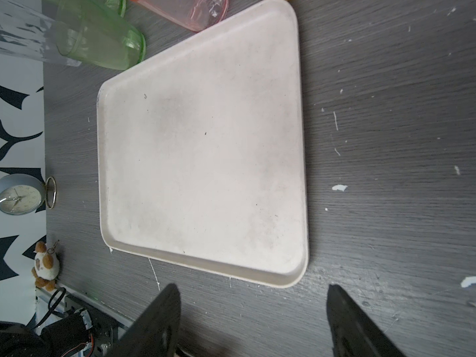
Operator: Which way, and how far, should the hand shift sideways to be centered on the tray at 202,147 (cm)? No need to be exact. Answer in a sentence.
Robot: The lateral shift required before the jaws line up with the tray at 202,147 is 7 centimeters to the left.
Operator: How far ahead of the fingertips, along the gripper's axis, is the tray at 202,147 (cm)? No need to be exact. Answer in a sentence.
Robot: Counting only the direction the gripper points, the tray at 202,147 is ahead of the jaw tips by 20 centimeters.
